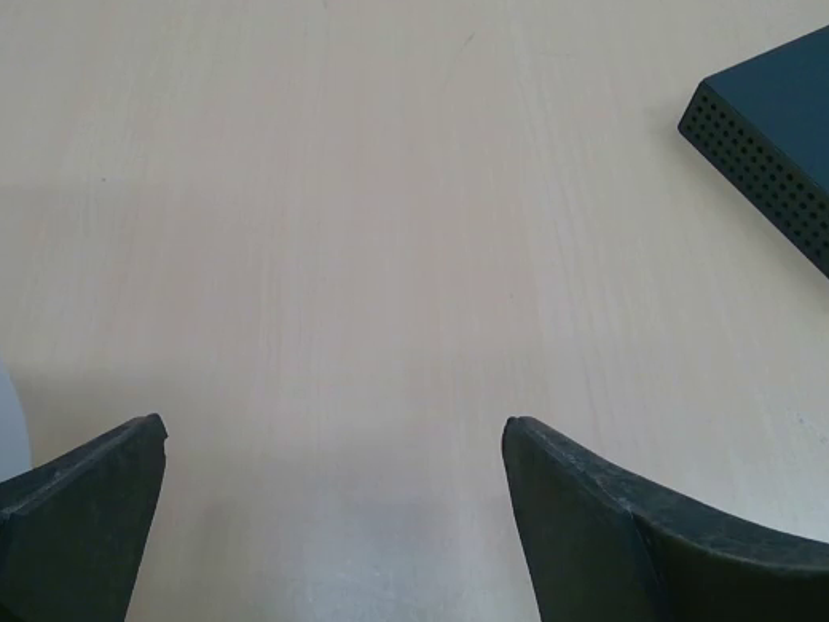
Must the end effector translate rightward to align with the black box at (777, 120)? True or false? True
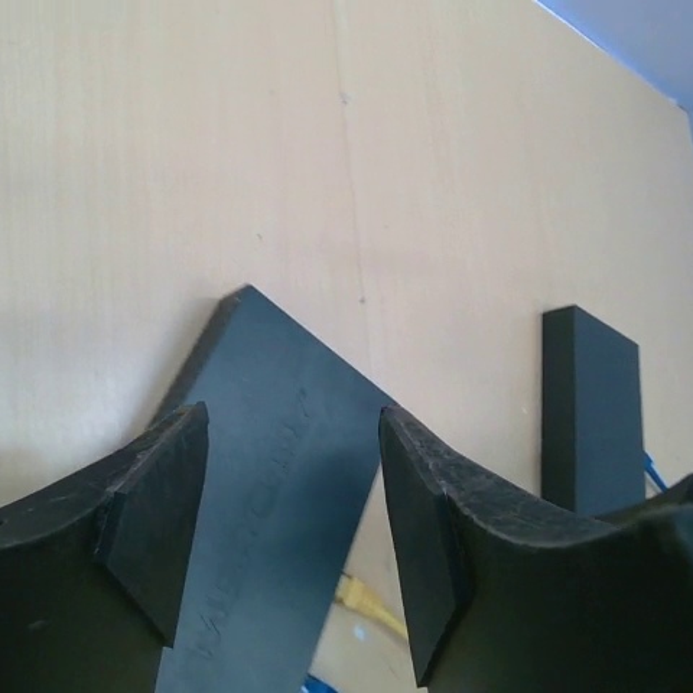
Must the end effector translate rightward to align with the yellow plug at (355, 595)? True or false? True
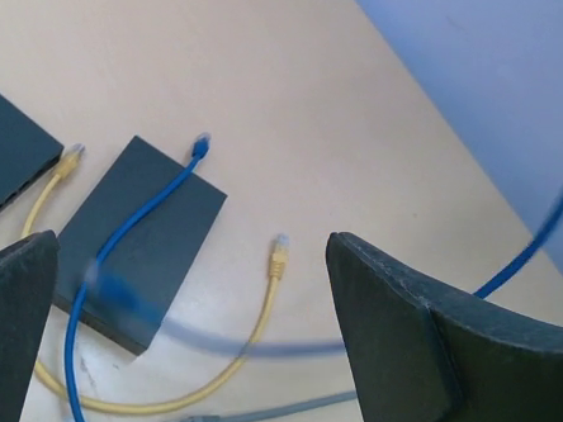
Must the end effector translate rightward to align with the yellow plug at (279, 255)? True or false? True
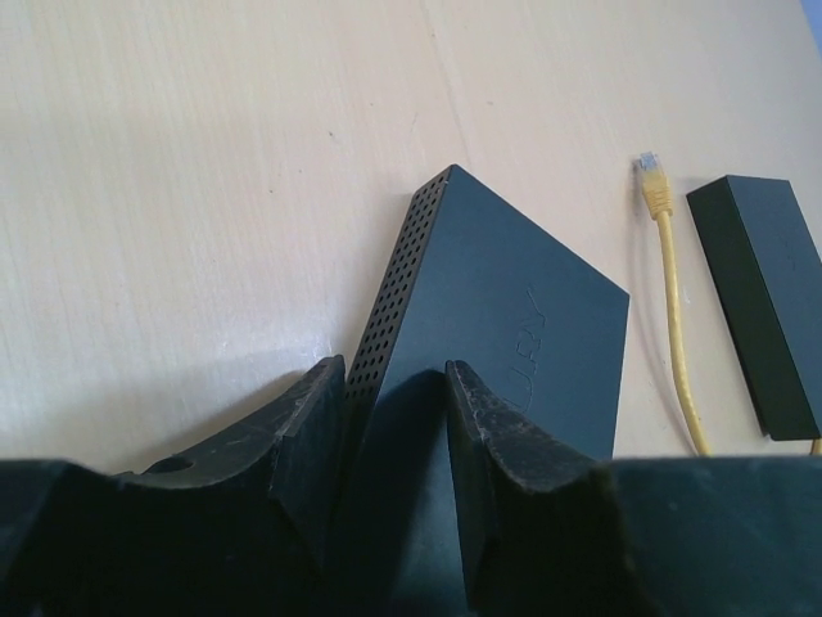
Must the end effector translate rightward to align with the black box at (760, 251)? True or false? True
